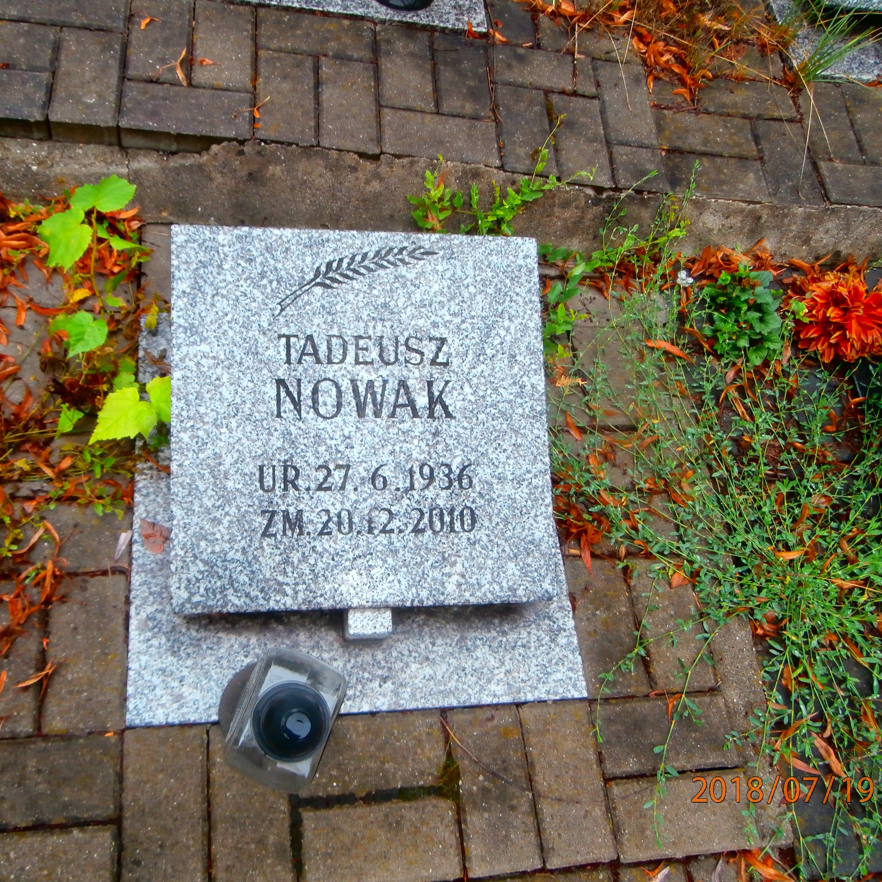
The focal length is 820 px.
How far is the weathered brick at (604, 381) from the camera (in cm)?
139.2
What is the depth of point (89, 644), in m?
1.057
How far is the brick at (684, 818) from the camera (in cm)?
108.8
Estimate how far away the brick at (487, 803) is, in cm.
106.5
